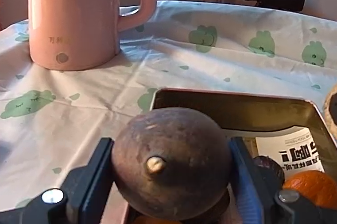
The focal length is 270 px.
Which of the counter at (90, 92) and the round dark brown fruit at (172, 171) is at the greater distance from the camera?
The counter, it's more distant.
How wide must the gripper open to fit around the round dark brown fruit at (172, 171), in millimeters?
It measures about 45 millimeters.
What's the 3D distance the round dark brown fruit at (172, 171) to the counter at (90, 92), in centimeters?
That's roughly 24.2 centimeters.
